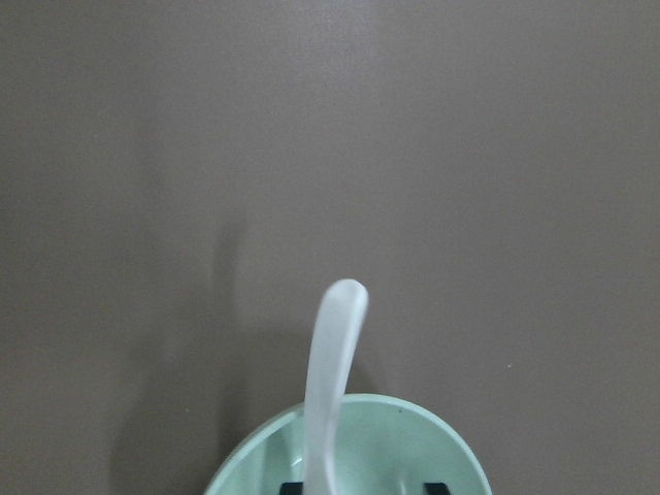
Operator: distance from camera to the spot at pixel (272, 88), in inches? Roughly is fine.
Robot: 10 in
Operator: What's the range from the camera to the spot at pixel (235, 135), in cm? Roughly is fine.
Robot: 24 cm
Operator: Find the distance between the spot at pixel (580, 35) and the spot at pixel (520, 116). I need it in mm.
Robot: 78 mm
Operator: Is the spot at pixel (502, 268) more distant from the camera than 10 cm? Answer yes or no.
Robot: yes
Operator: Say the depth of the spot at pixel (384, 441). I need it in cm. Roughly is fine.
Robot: 23 cm
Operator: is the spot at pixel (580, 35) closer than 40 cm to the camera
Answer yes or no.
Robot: yes
